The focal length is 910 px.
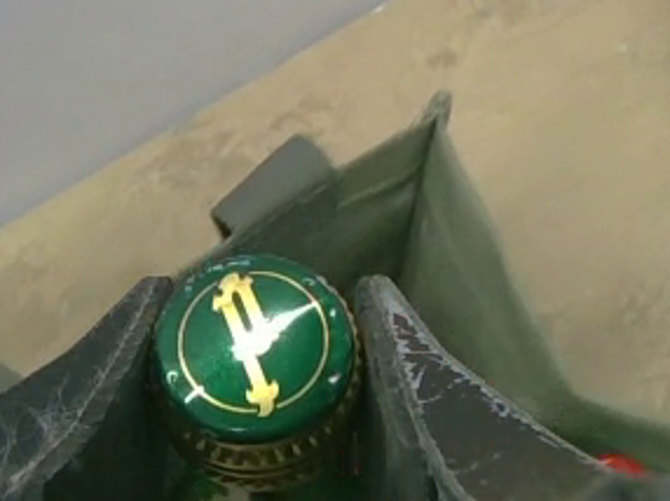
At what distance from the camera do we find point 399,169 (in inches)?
12.36

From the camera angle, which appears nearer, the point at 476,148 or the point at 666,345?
the point at 666,345

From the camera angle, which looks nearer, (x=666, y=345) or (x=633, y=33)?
(x=666, y=345)

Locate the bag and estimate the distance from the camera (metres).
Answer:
(460, 277), 0.312 metres

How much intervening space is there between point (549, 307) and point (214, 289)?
496mm

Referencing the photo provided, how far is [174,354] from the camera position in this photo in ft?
0.371

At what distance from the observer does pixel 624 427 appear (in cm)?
26.6

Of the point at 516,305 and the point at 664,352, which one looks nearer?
the point at 516,305

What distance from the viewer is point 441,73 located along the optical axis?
0.671 meters

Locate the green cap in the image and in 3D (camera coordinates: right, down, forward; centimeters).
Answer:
(254,342), at (-1.0, 1.1, 11.0)

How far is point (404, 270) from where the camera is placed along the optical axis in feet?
1.193

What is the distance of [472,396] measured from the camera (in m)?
0.097

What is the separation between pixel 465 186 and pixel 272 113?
0.378 meters

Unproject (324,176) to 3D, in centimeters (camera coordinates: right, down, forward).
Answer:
(-0.3, -2.4, 29.0)

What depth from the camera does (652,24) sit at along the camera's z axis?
2.272 ft

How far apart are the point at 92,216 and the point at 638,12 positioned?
1.443 ft

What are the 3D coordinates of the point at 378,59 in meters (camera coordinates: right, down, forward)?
(0.032, -0.144, 0.676)

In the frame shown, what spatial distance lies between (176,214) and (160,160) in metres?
0.046

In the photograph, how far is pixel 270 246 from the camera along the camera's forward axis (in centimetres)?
30.1
